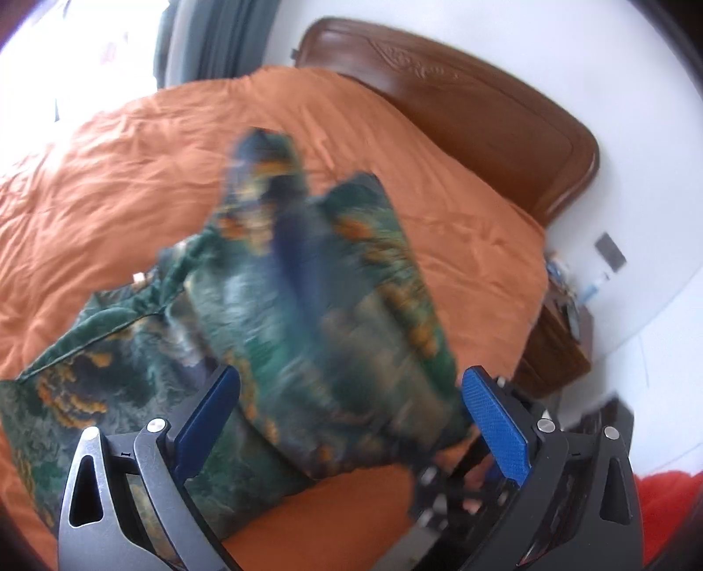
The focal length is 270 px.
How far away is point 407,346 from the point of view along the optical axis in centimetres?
18.2

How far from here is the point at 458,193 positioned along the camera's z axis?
773mm

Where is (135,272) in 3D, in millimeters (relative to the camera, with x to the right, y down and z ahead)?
(-327, -29, 322)

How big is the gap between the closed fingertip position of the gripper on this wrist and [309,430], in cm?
9.2

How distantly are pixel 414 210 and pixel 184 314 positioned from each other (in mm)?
581

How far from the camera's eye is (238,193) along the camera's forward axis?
20.9 cm

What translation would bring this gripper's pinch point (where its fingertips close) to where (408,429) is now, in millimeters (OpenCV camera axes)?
(39, 54, 26)

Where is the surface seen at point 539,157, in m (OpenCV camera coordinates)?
(0.763, -0.539, 0.792)

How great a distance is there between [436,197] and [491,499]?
75.2 centimetres

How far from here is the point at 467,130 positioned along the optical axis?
0.948 meters

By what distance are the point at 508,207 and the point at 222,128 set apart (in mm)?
1028

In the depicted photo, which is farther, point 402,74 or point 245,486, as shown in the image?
point 402,74

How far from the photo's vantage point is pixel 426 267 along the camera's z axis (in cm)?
53.5

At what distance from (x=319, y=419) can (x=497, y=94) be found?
1269 millimetres

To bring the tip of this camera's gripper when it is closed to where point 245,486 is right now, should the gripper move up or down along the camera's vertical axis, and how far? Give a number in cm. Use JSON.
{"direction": "down", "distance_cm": 14.2}

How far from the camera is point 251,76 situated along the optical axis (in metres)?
1.058

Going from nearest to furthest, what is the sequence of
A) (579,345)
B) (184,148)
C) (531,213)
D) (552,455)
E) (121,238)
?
(552,455) < (121,238) < (184,148) < (579,345) < (531,213)

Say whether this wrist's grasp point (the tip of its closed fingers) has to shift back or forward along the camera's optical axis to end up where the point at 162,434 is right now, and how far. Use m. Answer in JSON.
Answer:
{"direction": "back", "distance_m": 0.073}

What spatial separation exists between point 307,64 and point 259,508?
1.988m

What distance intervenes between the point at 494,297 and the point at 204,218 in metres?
0.631

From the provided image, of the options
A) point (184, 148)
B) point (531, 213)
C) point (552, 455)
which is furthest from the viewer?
point (531, 213)

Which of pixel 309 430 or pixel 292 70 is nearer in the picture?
pixel 309 430

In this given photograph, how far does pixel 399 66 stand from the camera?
97.5 cm

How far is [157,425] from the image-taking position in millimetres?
60

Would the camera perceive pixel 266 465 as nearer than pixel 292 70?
Yes

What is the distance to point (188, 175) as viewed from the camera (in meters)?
0.491

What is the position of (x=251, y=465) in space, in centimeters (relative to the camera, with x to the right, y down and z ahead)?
(-8.7, 15.6, 19.7)
